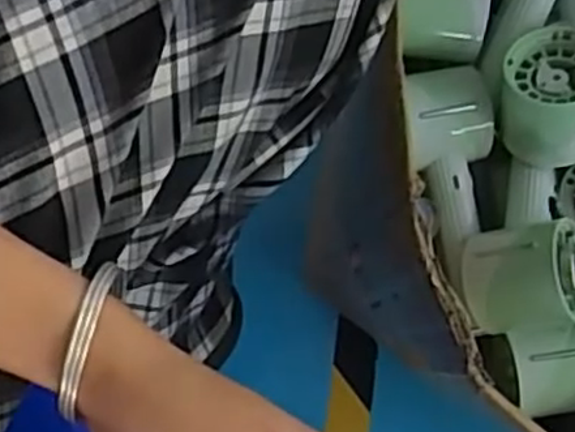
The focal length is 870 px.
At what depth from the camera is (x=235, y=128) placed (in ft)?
1.319

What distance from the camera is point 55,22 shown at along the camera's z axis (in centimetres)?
35.2

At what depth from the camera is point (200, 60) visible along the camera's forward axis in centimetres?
37.6

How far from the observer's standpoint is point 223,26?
14.64 inches

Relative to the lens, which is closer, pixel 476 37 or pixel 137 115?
pixel 137 115

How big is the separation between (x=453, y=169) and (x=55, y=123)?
28.5 cm

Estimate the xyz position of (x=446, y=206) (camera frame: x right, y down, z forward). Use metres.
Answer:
(0.102, -0.006, 0.558)

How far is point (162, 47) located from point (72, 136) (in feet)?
0.171

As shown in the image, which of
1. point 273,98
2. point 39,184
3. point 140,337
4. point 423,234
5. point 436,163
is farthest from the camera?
point 436,163

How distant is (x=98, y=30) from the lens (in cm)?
35.8

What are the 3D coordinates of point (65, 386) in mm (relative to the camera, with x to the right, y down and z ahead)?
(-84, 65, 326)

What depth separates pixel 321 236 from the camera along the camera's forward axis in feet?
2.374

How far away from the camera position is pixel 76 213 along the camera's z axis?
367 mm

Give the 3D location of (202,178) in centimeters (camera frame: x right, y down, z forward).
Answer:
(-4.0, -1.8, 41.5)

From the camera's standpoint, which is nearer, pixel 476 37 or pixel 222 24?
pixel 222 24

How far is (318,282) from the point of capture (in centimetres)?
77.0

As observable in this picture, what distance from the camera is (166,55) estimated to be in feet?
1.215

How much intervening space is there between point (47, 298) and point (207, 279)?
0.312m

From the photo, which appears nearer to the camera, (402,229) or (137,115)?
(137,115)

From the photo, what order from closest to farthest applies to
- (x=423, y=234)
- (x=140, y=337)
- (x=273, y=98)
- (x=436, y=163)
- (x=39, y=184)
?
(x=140, y=337)
(x=39, y=184)
(x=273, y=98)
(x=423, y=234)
(x=436, y=163)

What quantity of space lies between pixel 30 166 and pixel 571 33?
0.340 metres

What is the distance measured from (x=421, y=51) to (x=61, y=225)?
289mm

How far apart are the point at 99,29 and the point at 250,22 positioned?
67mm
